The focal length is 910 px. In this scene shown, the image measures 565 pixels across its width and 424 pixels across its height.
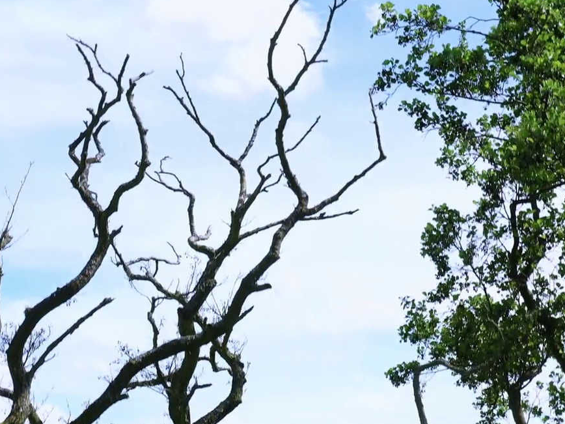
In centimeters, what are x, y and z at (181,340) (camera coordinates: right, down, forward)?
(-137, 174, 1236)

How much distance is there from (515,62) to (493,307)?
4453 mm

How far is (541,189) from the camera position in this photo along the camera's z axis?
1492 cm

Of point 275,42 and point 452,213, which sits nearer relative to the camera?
point 275,42

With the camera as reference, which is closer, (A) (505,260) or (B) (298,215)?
(B) (298,215)

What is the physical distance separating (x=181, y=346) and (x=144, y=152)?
9.26 ft

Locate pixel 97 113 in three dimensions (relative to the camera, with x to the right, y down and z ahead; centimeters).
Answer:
(-263, -141, 1306)

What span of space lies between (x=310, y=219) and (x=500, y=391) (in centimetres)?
537

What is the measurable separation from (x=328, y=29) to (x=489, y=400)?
756 centimetres

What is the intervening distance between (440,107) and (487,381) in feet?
16.4

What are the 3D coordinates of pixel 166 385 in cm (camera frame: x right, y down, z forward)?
(-183, 274, 1435)

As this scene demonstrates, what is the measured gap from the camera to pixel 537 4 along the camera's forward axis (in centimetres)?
1601

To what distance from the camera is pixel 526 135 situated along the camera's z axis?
14338 mm

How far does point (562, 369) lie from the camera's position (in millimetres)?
15491

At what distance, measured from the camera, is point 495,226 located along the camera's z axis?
15.8 metres

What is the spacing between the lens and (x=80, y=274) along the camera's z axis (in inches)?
485

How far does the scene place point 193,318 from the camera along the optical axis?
13850 mm

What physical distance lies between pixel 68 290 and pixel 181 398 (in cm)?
304

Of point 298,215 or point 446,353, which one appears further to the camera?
point 446,353

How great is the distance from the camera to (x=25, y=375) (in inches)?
493

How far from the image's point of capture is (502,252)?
1583 centimetres
